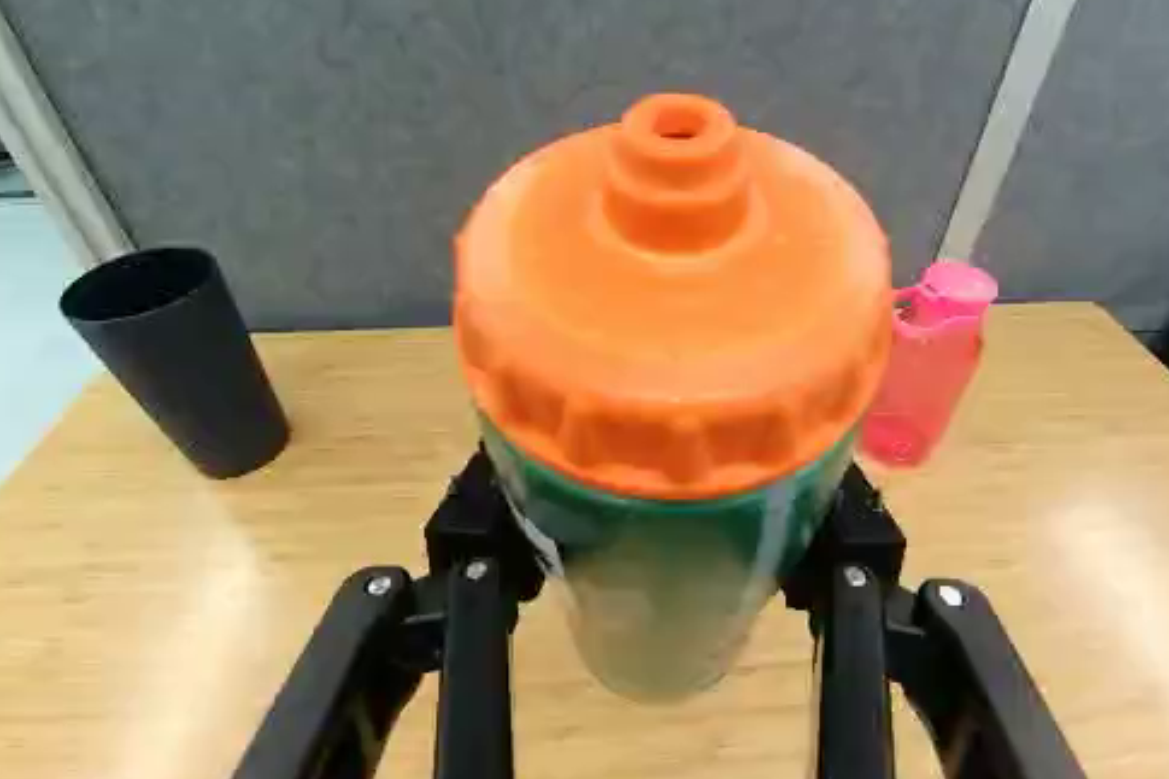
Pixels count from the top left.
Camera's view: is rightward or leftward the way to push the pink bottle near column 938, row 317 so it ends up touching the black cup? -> Leftward.
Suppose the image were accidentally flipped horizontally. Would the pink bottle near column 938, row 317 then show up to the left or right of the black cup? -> Left.
